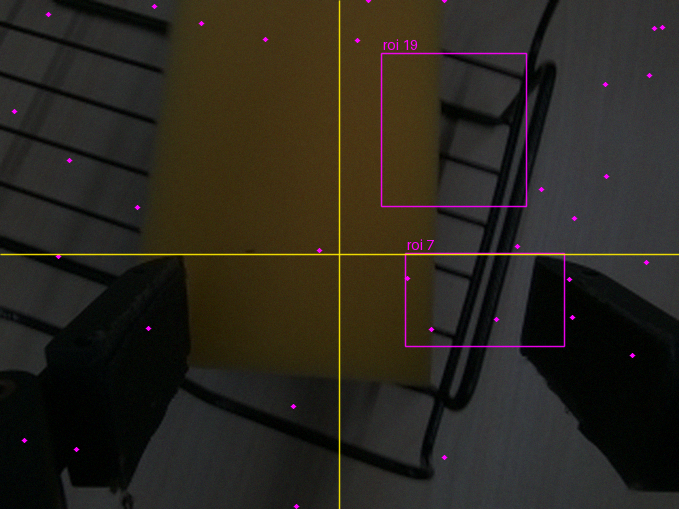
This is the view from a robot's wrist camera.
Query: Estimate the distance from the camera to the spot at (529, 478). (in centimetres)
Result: 15.9
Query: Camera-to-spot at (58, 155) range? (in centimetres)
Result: 17.7
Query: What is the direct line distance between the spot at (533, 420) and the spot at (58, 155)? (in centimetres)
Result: 20.4
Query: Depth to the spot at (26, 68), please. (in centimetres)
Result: 18.3
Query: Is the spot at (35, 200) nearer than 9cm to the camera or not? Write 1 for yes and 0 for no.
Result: 0
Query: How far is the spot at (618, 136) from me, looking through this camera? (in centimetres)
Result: 18.5
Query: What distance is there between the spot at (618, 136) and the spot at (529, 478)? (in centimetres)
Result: 13.3
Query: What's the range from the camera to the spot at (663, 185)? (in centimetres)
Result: 18.2
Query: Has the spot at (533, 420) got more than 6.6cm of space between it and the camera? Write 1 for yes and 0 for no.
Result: 1
